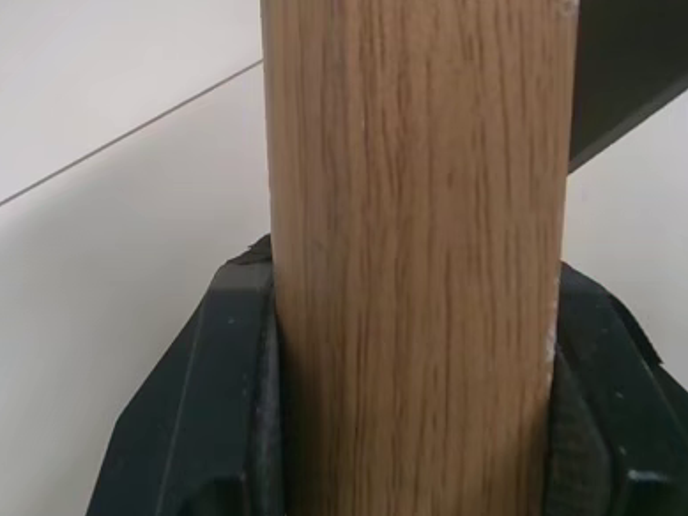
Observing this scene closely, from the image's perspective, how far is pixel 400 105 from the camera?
0.217ft

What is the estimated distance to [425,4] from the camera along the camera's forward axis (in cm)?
6.5

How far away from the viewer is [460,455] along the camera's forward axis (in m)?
0.073

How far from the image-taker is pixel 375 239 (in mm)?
68

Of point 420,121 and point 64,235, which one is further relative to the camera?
point 64,235

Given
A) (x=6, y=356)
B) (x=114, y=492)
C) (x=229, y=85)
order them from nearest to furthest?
(x=114, y=492) < (x=6, y=356) < (x=229, y=85)

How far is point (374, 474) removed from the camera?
0.074 meters

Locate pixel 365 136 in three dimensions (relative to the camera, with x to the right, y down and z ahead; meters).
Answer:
(0.002, -0.012, 0.067)

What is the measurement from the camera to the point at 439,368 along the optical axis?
70mm

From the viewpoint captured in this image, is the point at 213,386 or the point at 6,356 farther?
the point at 6,356

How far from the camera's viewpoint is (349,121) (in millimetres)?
67

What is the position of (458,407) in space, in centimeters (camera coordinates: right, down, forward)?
(1.1, 1.5, 7.1)

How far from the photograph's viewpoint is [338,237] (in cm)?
6.9

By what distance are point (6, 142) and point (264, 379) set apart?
0.254 meters

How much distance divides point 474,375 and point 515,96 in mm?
28

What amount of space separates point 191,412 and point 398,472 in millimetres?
23

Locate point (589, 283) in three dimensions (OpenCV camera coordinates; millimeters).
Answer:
(30, 3, 85)

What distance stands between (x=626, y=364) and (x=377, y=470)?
0.090 ft

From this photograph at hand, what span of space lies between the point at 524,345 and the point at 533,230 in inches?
0.46

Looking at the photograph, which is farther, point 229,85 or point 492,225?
point 229,85

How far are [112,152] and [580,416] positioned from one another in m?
0.264

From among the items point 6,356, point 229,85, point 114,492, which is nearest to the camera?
point 114,492

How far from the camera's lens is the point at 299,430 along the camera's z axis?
7.7cm
